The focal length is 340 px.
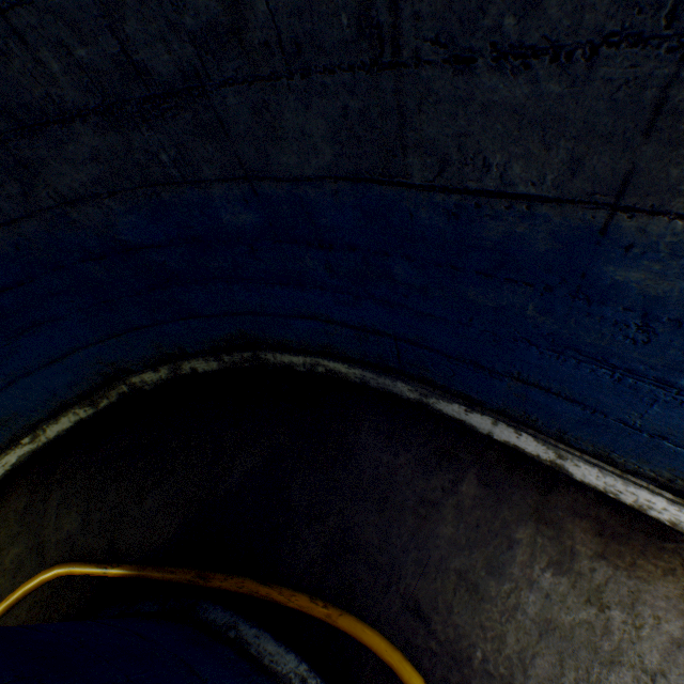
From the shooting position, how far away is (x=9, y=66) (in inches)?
53.0

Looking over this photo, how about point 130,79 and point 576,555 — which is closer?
point 130,79

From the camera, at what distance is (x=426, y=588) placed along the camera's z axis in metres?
1.79

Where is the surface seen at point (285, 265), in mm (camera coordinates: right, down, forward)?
(-313, -427, 1910)

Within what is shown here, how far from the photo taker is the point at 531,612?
164 centimetres

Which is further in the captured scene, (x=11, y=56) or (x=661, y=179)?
(x=11, y=56)

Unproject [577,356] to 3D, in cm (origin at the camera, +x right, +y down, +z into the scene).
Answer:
(92, 6, 133)

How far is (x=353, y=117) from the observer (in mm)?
1084

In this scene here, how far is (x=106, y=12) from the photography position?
1.12 metres

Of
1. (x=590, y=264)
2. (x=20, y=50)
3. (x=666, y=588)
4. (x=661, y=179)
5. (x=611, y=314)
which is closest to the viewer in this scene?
(x=661, y=179)

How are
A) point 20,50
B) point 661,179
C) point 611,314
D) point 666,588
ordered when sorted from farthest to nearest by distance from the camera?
point 666,588
point 20,50
point 611,314
point 661,179

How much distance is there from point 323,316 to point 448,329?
2.72 ft

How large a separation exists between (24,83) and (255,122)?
1019mm

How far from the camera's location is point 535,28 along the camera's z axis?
0.71m

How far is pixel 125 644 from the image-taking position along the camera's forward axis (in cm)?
131

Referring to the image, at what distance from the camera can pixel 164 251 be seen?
81.7 inches

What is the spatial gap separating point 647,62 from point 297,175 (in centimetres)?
105

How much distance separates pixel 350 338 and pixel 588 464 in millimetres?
1497

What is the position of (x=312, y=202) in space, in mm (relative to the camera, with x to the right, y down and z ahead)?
(-125, -591, 1450)

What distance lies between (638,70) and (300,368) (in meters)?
2.40

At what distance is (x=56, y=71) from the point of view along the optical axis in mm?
1339

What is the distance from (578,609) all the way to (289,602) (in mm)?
1425

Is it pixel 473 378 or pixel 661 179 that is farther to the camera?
pixel 473 378
